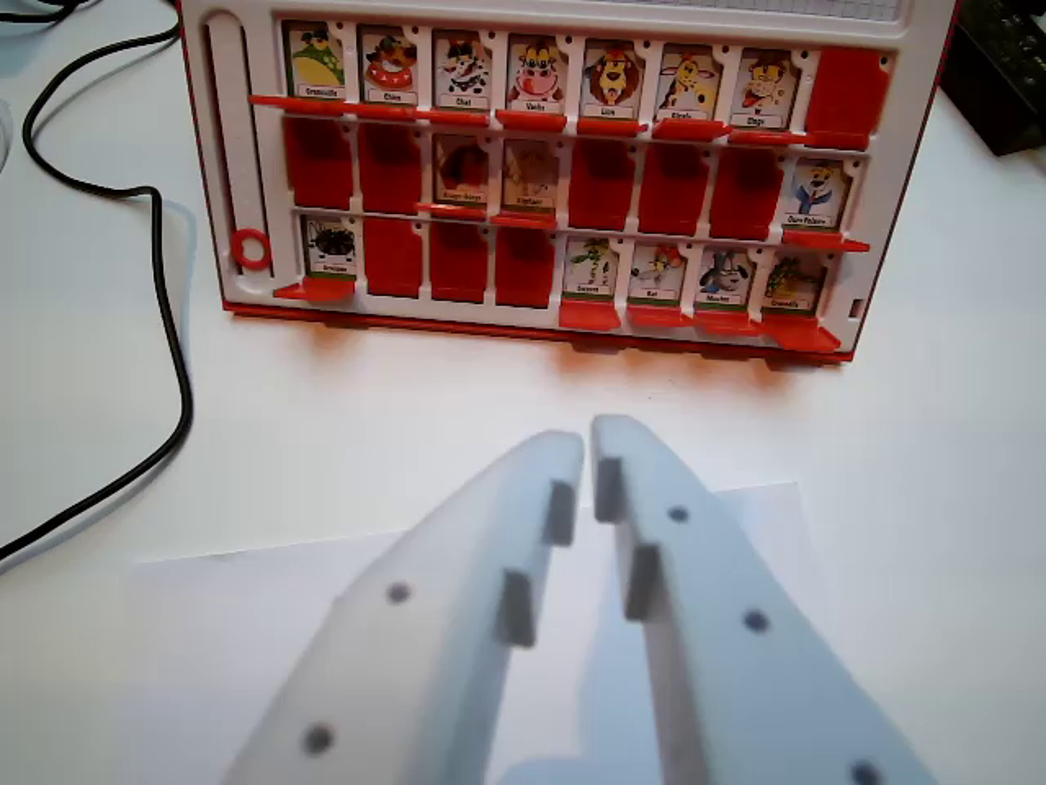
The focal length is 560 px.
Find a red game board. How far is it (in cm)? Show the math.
Location: (231, 164)
Opposite edges: (205, 181), (906, 181)
Apparent size = 906 − 205 = 701 px
Physical size ≈ 30.7 cm
Depth = focal length × physical size ÷ apparent size = 560 × 30.7 ÷ 701 = 24.5 cm
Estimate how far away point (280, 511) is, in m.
0.255
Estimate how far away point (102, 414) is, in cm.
27.1
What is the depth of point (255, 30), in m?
0.231
